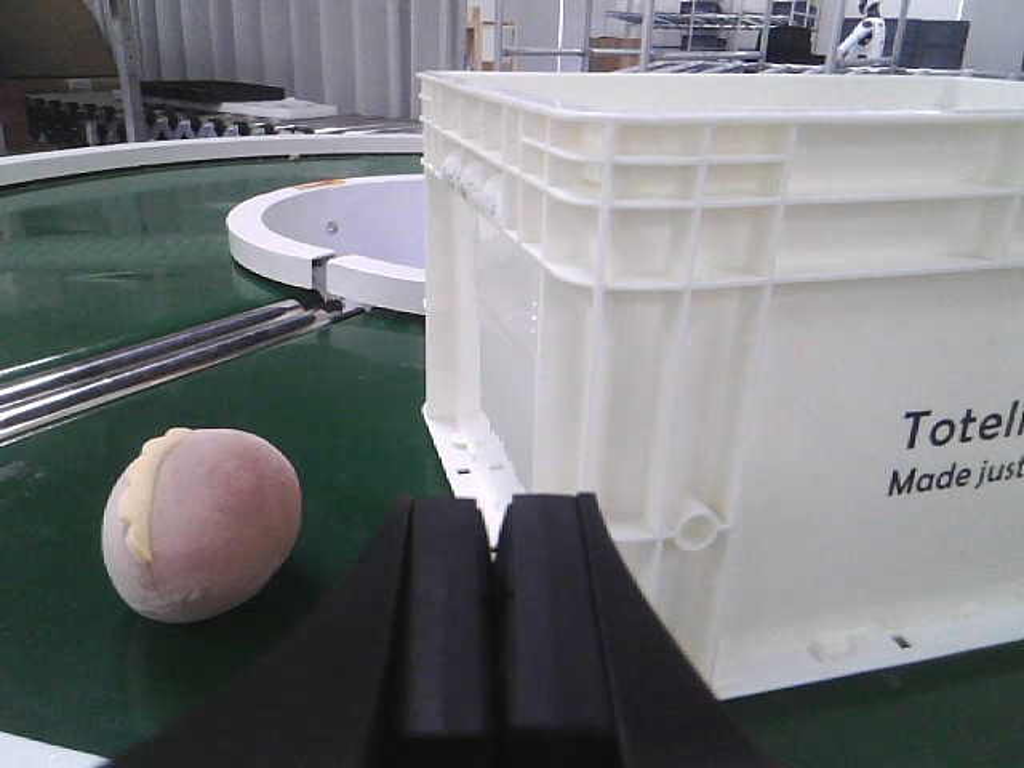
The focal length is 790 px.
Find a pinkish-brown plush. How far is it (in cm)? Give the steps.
Pixel: (202, 524)
Endpoints: (201, 429), (201, 620)
Apparent size = 620 - 429 = 191 px
Physical size ≈ 7.9 cm
Distance = focal length · physical size / apparent size = 790 · 7.9 / 191 = 32.7 cm
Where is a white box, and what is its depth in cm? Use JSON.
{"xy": [752, 400], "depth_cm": 25.7}
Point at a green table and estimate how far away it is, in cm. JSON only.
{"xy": [319, 418], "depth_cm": 53.2}
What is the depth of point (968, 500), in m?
0.297
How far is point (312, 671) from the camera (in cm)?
7.4
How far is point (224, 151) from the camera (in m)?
1.573
